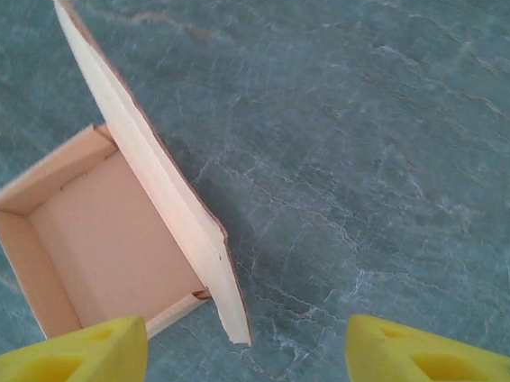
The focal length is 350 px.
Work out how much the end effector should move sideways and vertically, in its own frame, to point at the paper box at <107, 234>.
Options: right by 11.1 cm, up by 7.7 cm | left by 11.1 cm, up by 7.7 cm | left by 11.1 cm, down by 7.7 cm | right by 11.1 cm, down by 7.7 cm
left by 11.1 cm, down by 7.7 cm
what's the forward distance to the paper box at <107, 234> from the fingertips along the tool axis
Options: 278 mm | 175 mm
175 mm
